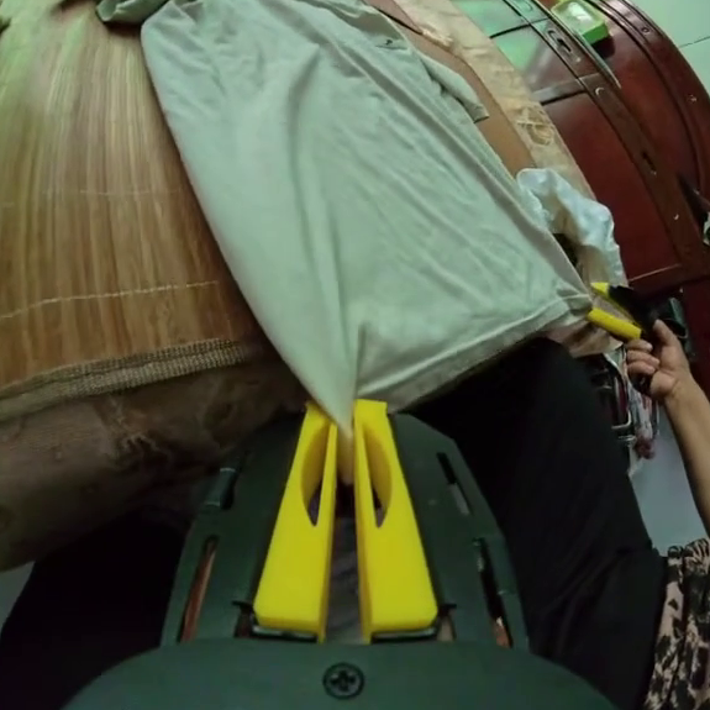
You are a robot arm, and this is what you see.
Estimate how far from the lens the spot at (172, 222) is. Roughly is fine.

Approximately 7 inches.

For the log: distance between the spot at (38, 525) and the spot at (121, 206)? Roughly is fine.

approx 7 inches

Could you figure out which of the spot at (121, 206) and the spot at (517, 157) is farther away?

That's the spot at (517, 157).

